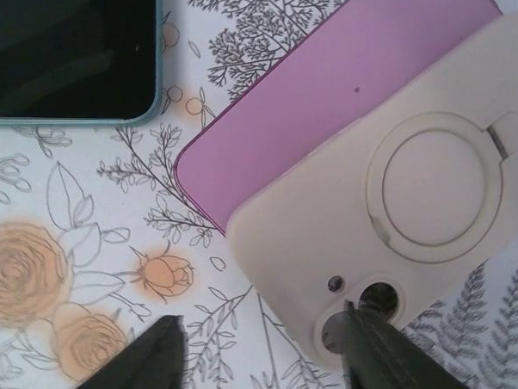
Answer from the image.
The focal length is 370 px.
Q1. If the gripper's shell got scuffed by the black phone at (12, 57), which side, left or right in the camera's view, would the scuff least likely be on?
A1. right

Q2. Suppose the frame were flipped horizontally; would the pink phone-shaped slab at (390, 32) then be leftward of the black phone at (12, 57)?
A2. yes

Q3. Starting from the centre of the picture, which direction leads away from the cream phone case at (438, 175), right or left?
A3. left

